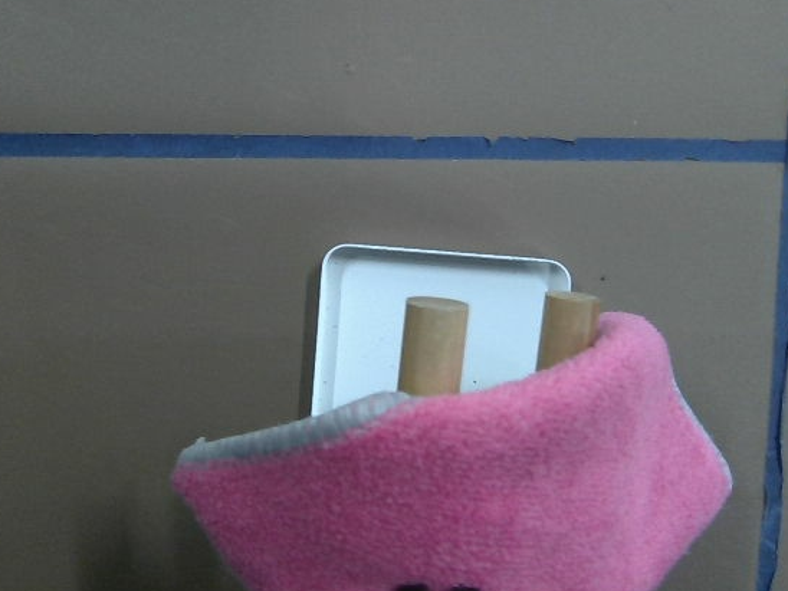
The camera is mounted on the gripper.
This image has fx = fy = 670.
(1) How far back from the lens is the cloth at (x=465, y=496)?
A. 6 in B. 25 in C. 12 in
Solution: A. 6 in
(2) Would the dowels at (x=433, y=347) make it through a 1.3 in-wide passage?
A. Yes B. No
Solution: A. Yes
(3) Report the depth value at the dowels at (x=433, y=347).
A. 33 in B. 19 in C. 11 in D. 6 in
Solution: D. 6 in
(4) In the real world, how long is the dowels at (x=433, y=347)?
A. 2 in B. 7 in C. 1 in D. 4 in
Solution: C. 1 in
